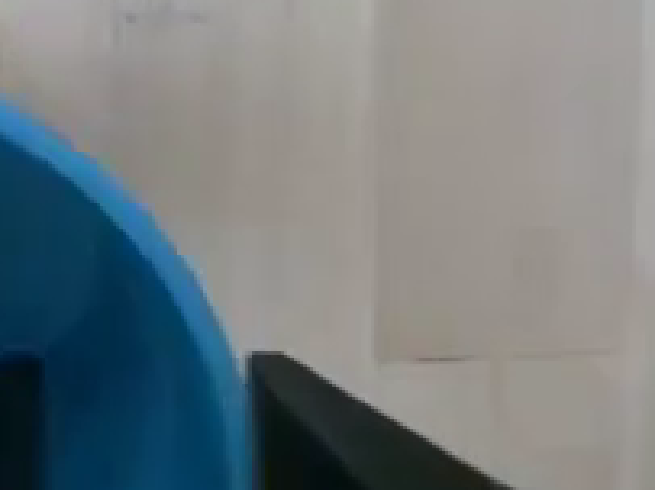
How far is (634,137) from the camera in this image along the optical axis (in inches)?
7.95

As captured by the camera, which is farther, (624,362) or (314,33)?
(624,362)

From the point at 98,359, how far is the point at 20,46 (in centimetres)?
5.6

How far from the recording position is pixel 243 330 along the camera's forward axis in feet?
0.640

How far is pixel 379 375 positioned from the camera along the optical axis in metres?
0.202

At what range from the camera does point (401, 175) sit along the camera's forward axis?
0.195 meters

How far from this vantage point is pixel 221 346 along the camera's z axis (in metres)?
0.087

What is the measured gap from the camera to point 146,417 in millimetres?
133

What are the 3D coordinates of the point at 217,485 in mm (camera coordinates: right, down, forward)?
(-10, 22, 95)

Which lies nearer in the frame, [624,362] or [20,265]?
[20,265]

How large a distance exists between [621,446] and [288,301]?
0.069 metres

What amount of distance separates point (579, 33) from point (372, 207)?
0.149 feet

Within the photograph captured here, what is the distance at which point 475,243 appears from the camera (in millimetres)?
200

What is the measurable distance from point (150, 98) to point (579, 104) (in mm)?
75

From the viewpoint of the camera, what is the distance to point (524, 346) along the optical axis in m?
0.207

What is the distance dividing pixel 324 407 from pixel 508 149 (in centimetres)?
11.3

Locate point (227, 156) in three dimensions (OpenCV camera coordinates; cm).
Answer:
(-1.8, -1.6, 18.7)

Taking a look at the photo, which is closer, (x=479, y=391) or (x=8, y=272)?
(x=8, y=272)

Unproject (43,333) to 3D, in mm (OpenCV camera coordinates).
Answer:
(-52, 17, 189)

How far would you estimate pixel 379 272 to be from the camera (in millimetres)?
198
